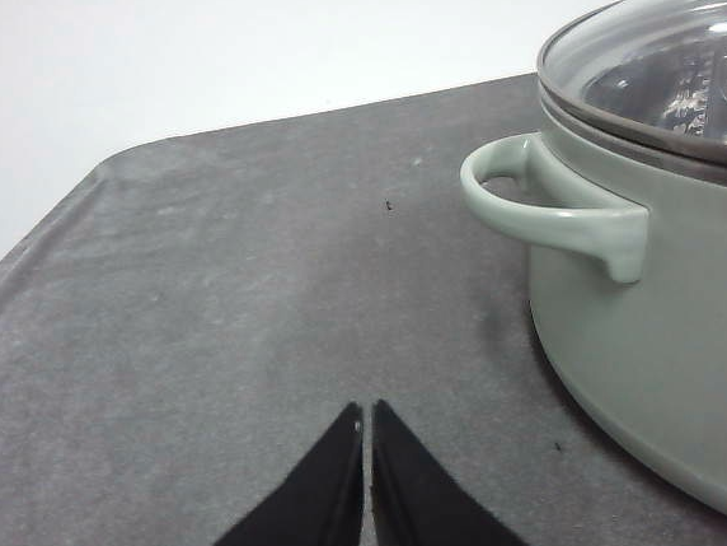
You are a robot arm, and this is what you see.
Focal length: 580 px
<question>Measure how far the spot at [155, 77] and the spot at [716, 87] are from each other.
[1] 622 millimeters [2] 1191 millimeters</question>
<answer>1</answer>
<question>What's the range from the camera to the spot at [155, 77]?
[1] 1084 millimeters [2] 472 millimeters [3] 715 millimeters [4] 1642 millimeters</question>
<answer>3</answer>
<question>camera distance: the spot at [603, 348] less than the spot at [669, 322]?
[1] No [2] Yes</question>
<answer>1</answer>
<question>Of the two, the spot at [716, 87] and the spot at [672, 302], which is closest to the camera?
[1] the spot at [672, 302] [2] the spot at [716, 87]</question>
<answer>1</answer>
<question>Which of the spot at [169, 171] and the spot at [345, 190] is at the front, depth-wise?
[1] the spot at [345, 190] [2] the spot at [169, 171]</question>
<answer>1</answer>
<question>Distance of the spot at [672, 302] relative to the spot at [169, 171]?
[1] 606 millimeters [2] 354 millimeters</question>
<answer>1</answer>
